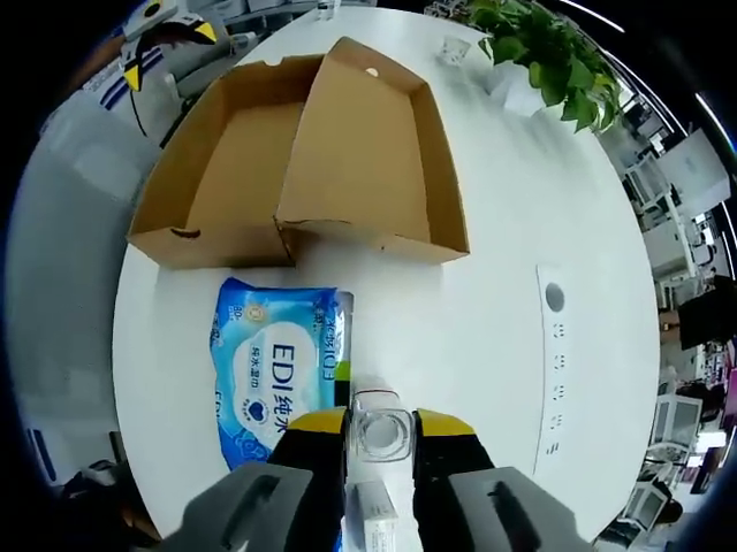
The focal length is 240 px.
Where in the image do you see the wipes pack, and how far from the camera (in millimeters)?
(276, 368), 172 millimeters

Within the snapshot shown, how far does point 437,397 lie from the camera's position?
0.724 ft

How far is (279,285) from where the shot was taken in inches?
8.69

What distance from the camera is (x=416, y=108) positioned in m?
0.274

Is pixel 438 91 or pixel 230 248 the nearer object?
pixel 230 248

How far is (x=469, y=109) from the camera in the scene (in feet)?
1.096

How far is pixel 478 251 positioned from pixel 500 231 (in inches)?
1.99

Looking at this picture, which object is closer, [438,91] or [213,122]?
[213,122]

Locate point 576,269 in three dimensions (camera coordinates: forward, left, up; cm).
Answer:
(29.0, -31.1, 4.1)

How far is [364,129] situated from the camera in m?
0.212

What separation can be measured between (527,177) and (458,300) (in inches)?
10.54

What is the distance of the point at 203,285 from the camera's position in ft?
0.681

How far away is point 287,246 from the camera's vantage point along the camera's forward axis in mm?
180

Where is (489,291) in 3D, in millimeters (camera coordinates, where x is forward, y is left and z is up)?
(254, -124, 4)

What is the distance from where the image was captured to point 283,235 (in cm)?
16.1

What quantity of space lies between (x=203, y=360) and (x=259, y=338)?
8.9 centimetres

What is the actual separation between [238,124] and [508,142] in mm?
452

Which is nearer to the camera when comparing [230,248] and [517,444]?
[230,248]

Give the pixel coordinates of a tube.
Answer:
(380, 435)
